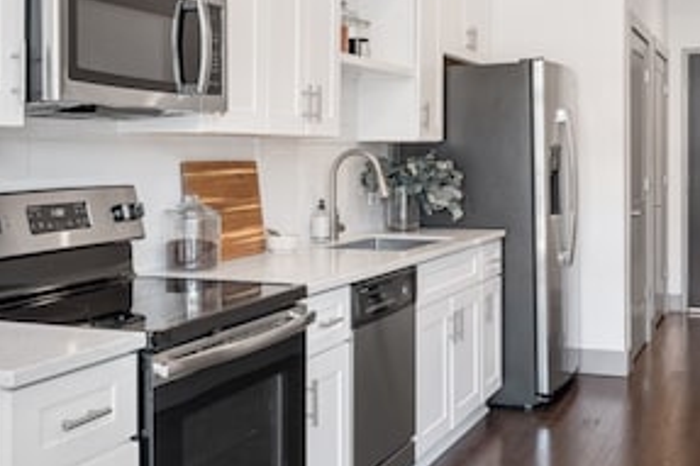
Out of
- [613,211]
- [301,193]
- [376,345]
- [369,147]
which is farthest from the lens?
[613,211]

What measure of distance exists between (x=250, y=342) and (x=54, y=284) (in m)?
0.54

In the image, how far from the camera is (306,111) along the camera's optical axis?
130 inches

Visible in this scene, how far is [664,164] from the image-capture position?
25.4 ft

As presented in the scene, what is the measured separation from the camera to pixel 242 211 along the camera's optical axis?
3.48 metres

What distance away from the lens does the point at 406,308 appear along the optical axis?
3574 mm

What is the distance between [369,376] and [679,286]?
5.41 meters

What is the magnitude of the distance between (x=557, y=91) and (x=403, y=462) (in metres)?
2.24

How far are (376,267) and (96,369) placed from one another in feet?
5.05

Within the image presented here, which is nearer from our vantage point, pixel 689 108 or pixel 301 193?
pixel 301 193

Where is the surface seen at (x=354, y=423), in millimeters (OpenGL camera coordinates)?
(19, -609, -3197)

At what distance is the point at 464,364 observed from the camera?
14.2 ft

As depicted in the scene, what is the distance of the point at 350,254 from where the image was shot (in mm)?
3611

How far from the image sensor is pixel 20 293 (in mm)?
2428

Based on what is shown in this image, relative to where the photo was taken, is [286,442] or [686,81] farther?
[686,81]

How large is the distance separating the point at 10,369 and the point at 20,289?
2.51 feet

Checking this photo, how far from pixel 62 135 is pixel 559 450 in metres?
2.66

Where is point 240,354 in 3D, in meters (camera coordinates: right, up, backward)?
(-0.26, -0.29, -2.37)

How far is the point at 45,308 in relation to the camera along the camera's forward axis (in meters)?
2.38

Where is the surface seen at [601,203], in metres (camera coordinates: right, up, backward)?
(1.46, 0.17, -5.59)

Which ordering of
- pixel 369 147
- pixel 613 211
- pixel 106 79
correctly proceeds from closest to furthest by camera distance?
pixel 106 79, pixel 369 147, pixel 613 211

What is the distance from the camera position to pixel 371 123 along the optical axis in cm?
438

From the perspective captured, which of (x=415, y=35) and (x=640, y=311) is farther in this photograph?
(x=640, y=311)
